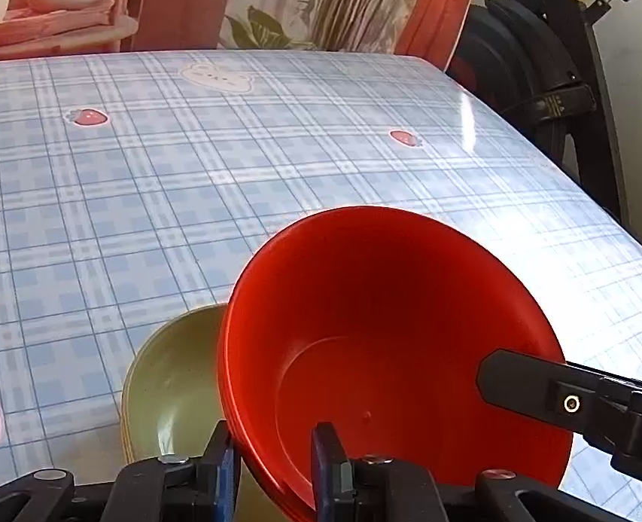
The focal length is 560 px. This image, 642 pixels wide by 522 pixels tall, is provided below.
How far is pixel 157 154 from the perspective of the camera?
0.380 meters

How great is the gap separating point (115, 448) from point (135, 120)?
0.879ft

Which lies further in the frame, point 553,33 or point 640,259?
point 553,33

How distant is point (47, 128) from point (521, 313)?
0.343m

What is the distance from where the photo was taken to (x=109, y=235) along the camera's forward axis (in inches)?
12.29

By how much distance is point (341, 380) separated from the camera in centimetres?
19.3

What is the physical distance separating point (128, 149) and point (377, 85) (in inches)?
11.91

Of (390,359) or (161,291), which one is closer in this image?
(390,359)

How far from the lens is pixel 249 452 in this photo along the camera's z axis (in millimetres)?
126

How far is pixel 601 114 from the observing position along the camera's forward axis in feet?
2.597

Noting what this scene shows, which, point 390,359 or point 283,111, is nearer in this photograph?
point 390,359

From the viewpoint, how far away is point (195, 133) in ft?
1.351

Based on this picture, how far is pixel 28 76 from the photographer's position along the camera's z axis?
0.415 m

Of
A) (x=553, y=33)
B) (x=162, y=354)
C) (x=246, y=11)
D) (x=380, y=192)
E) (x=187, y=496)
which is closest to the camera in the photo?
(x=187, y=496)

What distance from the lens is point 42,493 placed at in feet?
0.258

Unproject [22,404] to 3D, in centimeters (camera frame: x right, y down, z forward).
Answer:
(-13.3, 6.3, 22.2)

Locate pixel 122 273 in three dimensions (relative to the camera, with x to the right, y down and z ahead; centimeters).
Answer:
(-10.9, 0.6, 29.6)

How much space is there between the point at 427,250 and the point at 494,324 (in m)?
0.035

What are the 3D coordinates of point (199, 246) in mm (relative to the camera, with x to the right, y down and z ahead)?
(-71, -9, 328)

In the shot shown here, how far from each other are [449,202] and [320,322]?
287 millimetres

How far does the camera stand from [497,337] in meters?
0.191

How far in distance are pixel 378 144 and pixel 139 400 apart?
0.342m

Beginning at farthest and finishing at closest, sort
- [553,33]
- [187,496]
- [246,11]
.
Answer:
[553,33] → [246,11] → [187,496]
